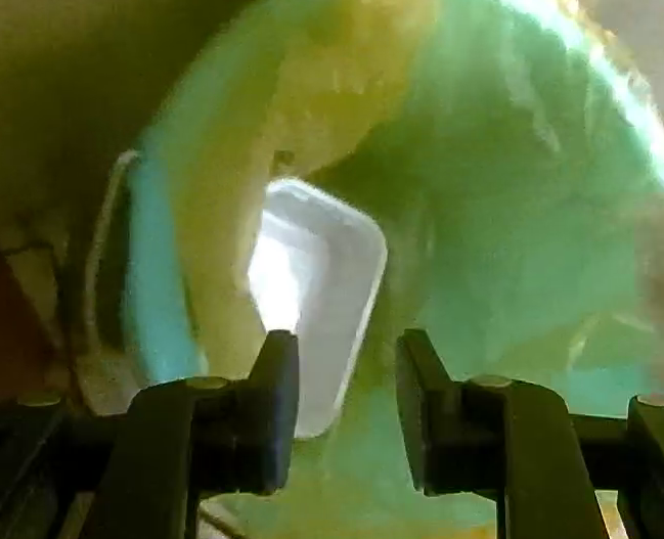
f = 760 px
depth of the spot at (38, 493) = 3.2 inches
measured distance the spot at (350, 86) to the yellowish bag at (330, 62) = 1.2 inches
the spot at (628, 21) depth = 16.2 inches
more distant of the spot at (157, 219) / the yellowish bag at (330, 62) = the yellowish bag at (330, 62)
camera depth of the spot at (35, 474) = 3.2 inches
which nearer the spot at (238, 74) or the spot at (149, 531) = the spot at (149, 531)
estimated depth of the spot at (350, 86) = 14.8 inches
